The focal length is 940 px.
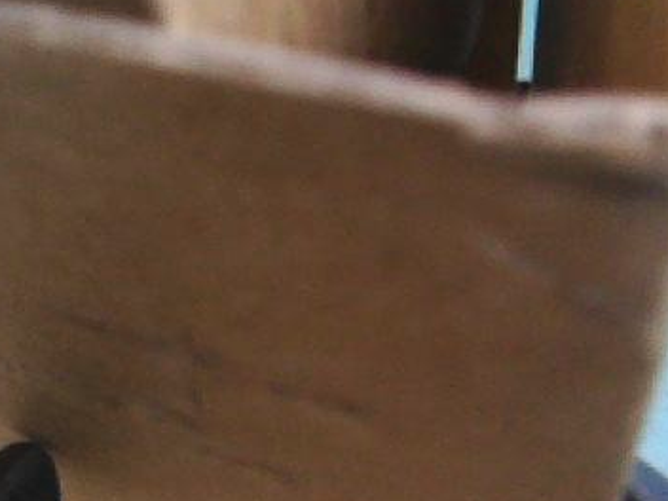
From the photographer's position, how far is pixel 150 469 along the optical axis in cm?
11.9

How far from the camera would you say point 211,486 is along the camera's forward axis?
116 millimetres

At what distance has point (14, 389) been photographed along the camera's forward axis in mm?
114

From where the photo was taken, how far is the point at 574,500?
0.084m
